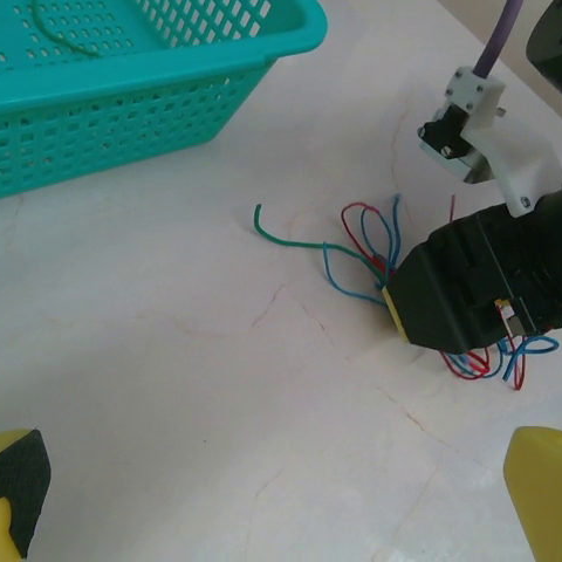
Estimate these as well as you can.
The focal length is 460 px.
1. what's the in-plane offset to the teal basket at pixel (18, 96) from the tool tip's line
3.6 in to the left; 2.4 in up.
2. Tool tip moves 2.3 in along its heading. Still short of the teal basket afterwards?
Yes.
